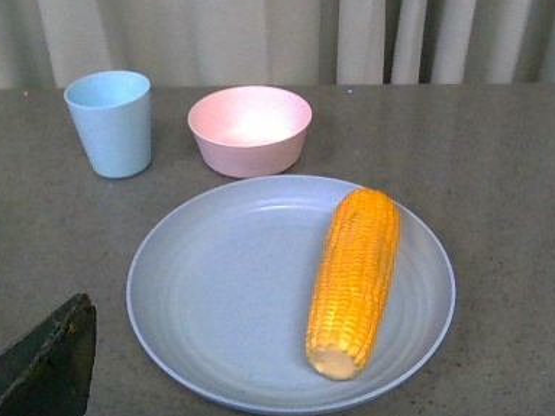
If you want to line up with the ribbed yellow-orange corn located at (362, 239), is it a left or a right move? right
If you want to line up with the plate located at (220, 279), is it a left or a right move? left
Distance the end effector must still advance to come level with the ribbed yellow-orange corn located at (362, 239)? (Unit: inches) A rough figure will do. 10 in
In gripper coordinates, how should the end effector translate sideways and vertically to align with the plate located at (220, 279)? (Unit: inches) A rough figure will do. 2 in to the left; 8 in down
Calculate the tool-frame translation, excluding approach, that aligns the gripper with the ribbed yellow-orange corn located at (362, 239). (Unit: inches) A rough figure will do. 2 in to the right; 7 in down
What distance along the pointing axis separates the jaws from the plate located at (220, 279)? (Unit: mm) 258 mm
